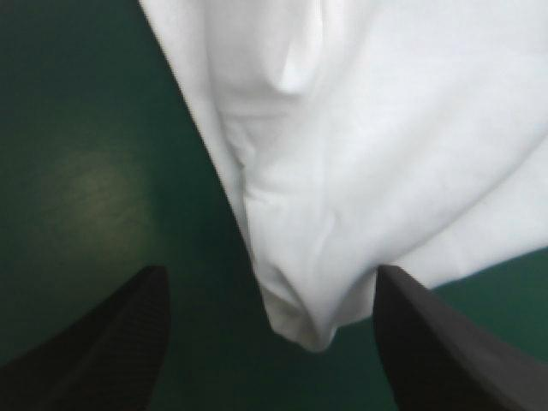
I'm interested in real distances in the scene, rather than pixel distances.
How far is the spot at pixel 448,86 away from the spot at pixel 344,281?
I'd say 65 millimetres.
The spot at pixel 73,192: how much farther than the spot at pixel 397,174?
About 21 millimetres further away.
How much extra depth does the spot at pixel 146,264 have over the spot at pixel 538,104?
Around 26 millimetres, I think.
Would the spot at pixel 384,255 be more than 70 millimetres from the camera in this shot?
yes
